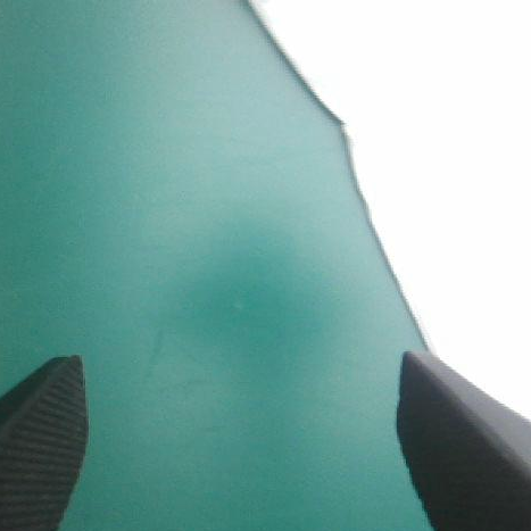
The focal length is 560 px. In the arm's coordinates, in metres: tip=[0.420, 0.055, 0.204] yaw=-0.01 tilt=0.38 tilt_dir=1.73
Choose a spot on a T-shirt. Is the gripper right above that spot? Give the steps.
T-shirt: at (481, 169)
Going straight down, the gripper lands at: (250, 323)
Offset right in the image ≈ 0.096 m
Offset up in the image ≈ 0.068 m
Image right, in the arm's axes = (cos(yaw), sin(yaw)) = (cos(-0.01), sin(-0.01)) = (1.000, -0.010)
Image up, in the arm's axes = (-sin(yaw), cos(yaw)) = (0.010, 1.000)
Move = offset right × image right + offset up × image up = 0.096 × (1.000, -0.010) + 0.068 × (0.010, 1.000) = (0.097, 0.067) m
New position = tip + move = (0.420, 0.055) + (0.097, 0.067) = (0.517, 0.122) m
Distance to move = √(0.097² + 0.067²) = 0.118 m
Lined up (within 0.02 m)? 0.118 ≥ 0.02, so no
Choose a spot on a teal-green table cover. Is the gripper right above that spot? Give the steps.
Teal-green table cover: at (94, 169)
Going straight down, the gripper lands at: (250, 323)
Offset right in the image ≈ -0.068 m
Offset up in the image ≈ 0.065 m
Image right, in the arm's axes = (cos(yaw), sin(yaw)) = (cos(-0.01), sin(-0.01)) = (1.000, -0.010)
Image up, in the arm's axes = (-sin(yaw), cos(yaw)) = (0.010, 1.000)
Move = offset right × image right + offset up × image up = -0.068 × (1.000, -0.010) + 0.065 × (0.010, 1.000) = (-0.067, 0.066) m
New position = tip + move = (0.420, 0.055) + (-0.067, 0.066) = (0.353, 0.121) m
Distance to move = √((-0.067)² + 0.066²) = 0.094 m
Lined up (within 0.02 m)? 0.094 ≥ 0.02, so no
